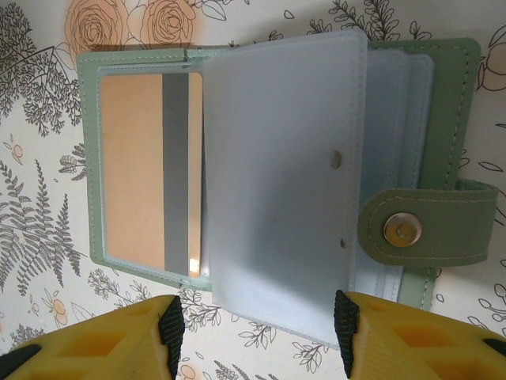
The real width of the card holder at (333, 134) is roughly 3.5 inches.
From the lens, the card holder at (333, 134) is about 3.1 inches away.
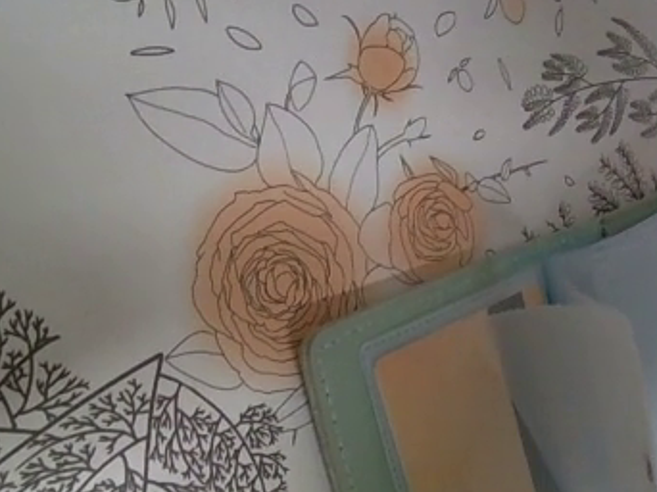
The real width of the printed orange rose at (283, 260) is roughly 1.2 inches.
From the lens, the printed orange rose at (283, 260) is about 5.9 inches away.
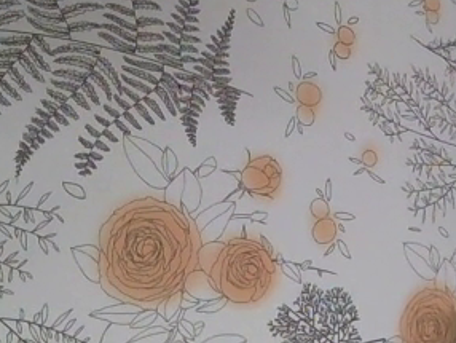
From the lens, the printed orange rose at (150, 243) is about 9.4 inches away.
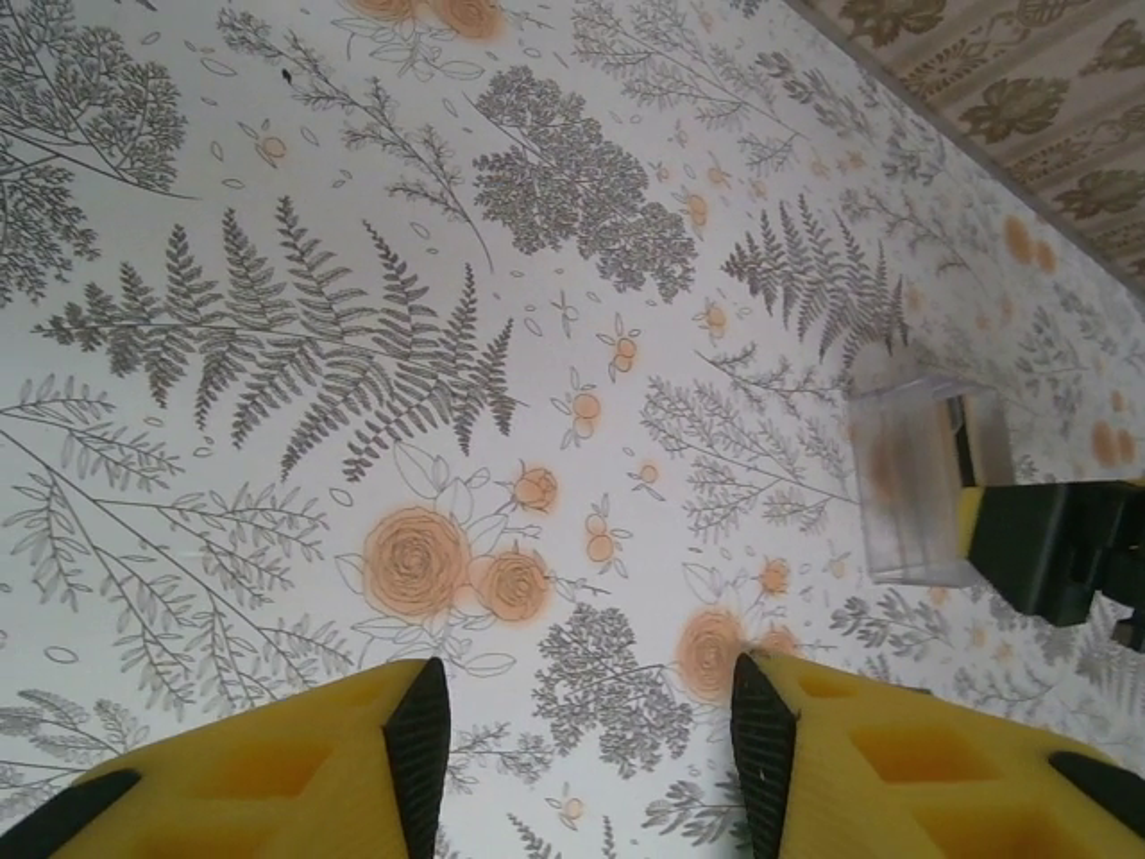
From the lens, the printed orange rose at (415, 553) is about 10.1 inches away.
